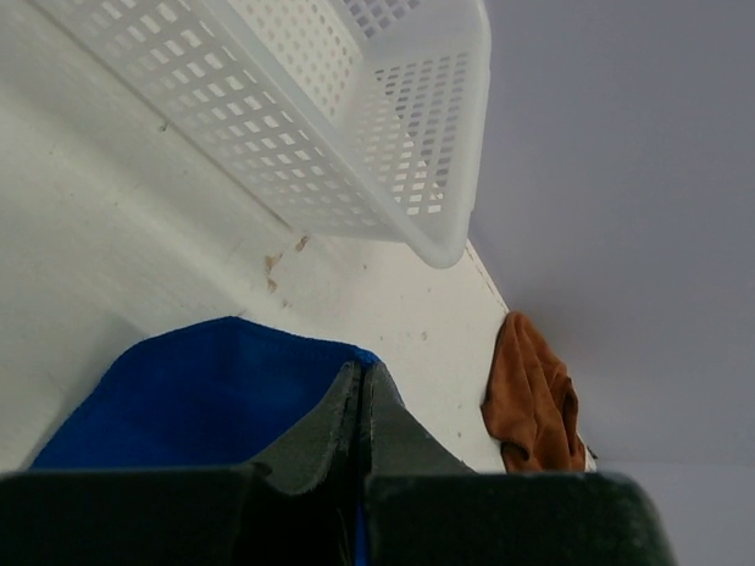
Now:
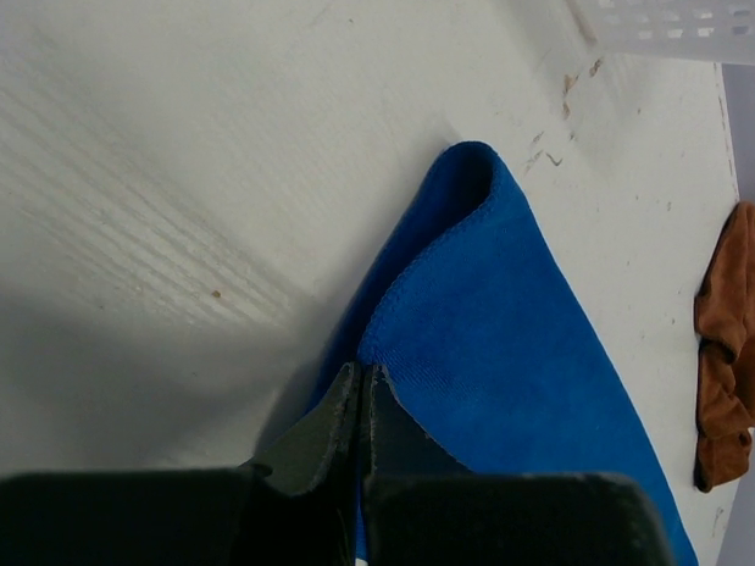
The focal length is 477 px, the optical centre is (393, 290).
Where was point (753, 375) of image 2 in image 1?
[558, 461]
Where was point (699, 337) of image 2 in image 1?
[496, 440]
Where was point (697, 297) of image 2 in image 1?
[482, 405]
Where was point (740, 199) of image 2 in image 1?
[510, 311]
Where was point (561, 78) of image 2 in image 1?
[261, 260]
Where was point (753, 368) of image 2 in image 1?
[556, 456]
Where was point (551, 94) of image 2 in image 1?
[251, 275]
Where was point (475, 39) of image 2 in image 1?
[142, 251]
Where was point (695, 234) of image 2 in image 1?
[465, 352]
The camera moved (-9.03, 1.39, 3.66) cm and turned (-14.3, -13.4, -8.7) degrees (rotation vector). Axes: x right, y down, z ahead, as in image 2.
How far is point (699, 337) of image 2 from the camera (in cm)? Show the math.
In image 1: (496, 440)
Lens distortion: small
With the camera's turn undone = (496, 440) rotated by (14.3, 13.4, 8.7) degrees = (596, 345)
Shift in x = 596 - 699 = -103 px
Pixels from centre = 596 - 393 = 203 px
Depth = (focal length * move right - pixels from centre * move ahead) / shift = (477 * (-9.03) - 203 * 3.66) / (-103) = (-4307.31 - 742.98) / (-103) = -5050.29 / (-103) = 49.0 cm
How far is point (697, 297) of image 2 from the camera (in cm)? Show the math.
In image 1: (482, 405)
Lens distortion: small
With the camera's turn undone = (482, 405) rotated by (14.3, 13.4, 8.7) degrees = (589, 309)
Shift in x = 589 - 697 = -108 px
Pixels from centre = 589 - 393 = 196 px
Depth = (focal length * move right - pixels from centre * move ahead) / shift = (477 * (-9.03) - 196 * 3.66) / (-108) = (-4307.31 - 717.36) / (-108) = -5024.67 / (-108) = 46.5 cm
